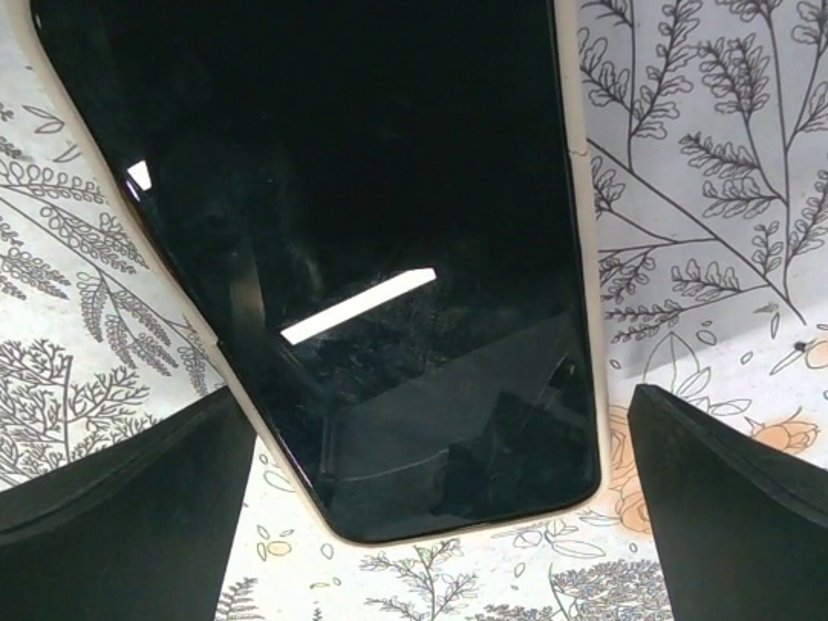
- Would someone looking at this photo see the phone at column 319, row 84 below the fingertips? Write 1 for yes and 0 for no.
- 0.
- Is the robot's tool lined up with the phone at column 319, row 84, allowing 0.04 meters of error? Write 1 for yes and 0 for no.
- 0
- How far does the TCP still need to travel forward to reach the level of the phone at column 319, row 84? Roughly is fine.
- Roughly 1 centimeter ahead of the tips.
